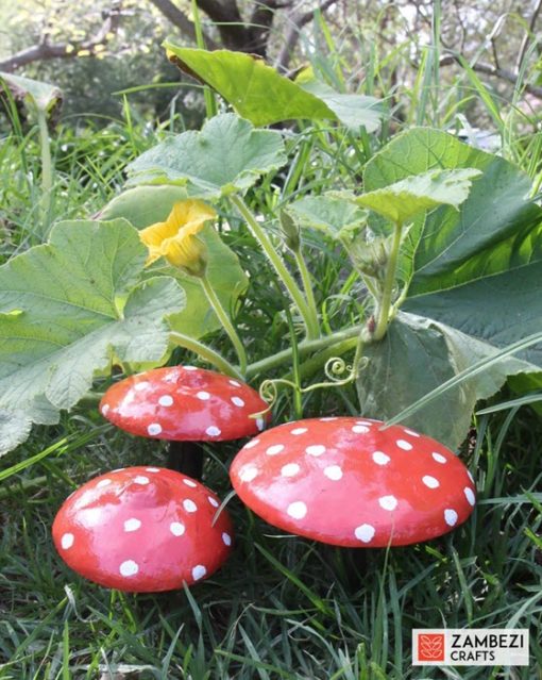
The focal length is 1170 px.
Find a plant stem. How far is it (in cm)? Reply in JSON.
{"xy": [277, 266], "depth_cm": 108.1}
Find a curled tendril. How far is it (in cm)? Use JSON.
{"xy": [331, 375], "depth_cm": 114.9}
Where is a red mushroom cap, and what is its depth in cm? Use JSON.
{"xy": [353, 483], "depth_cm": 89.6}
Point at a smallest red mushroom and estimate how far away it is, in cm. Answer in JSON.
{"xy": [144, 530], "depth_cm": 93.3}
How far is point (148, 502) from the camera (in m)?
0.95
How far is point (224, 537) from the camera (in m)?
0.98
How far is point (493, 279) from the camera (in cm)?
108.7
